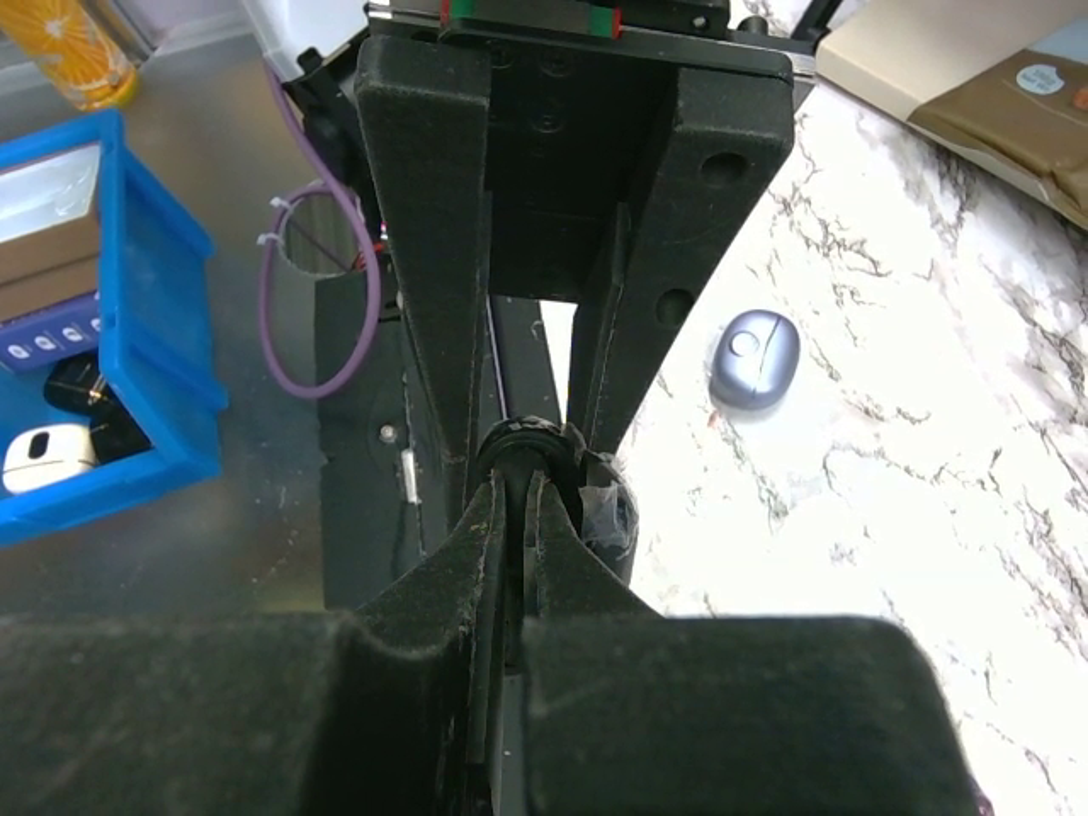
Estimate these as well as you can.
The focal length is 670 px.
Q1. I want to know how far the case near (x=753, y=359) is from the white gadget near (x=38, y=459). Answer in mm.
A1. 438 mm

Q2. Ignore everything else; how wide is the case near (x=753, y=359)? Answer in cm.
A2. 4.9 cm

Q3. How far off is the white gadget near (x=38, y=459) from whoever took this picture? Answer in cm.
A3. 40.5 cm

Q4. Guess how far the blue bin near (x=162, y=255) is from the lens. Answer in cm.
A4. 44.3 cm

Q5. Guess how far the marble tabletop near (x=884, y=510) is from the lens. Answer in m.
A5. 0.376 m

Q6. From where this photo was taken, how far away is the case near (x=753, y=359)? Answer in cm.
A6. 39.3 cm

